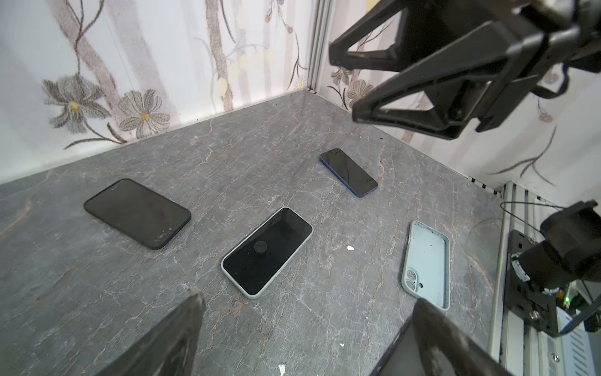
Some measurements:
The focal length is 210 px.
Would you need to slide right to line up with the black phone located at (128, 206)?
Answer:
no
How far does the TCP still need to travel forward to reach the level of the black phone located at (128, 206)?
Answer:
I'd say 9 inches.
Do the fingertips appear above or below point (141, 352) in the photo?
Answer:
In the photo, the fingertips are above point (141, 352).
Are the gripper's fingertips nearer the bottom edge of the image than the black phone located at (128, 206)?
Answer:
Yes.
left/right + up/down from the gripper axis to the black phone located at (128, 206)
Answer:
Move the gripper 11 inches left and 4 inches down.
